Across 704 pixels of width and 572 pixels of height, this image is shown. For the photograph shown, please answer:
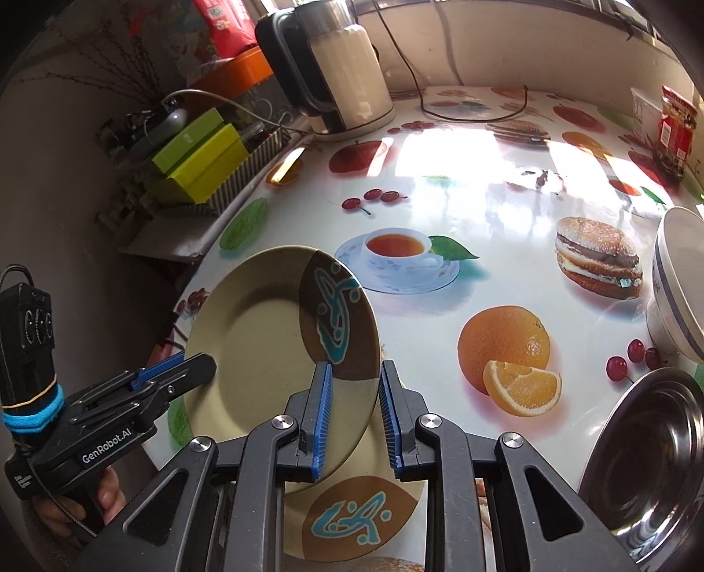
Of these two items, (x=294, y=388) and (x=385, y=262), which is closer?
(x=294, y=388)

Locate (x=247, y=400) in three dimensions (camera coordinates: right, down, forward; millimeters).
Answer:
(-63, 61, 147)

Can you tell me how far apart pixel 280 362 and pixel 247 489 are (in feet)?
0.327

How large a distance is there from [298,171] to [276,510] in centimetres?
39.8

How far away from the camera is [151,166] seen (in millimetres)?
351

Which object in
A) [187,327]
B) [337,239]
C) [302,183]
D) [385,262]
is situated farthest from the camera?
[302,183]

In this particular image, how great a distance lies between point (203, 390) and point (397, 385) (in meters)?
0.136

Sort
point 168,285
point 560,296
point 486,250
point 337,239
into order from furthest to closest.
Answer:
point 168,285
point 337,239
point 486,250
point 560,296

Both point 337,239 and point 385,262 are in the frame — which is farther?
point 337,239

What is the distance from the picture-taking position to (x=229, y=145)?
1.291 ft

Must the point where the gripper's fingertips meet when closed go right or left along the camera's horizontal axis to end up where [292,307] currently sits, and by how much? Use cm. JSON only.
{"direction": "left", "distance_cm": 3.6}

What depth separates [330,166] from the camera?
338 mm

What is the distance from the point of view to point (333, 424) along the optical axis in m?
0.114

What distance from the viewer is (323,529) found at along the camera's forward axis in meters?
0.118

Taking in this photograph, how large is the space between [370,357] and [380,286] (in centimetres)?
10.3

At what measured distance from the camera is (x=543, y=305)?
0.156 m

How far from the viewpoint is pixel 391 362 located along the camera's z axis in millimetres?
117

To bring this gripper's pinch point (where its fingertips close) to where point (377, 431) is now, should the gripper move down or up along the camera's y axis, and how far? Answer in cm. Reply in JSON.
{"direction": "down", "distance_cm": 4.4}

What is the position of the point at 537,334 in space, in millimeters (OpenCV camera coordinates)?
(124, 24, 150)

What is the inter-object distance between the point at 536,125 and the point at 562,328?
0.313 meters

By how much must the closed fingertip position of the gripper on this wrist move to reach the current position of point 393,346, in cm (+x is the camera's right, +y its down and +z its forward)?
(2.8, -0.3, 5.5)

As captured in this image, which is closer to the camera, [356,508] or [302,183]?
[356,508]

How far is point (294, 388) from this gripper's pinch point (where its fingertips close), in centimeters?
3.5

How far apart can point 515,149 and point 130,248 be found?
0.935m

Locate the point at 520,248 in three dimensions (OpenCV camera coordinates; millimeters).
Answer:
(135, -40, 184)

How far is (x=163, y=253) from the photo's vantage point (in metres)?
0.431

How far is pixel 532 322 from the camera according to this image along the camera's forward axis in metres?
0.155
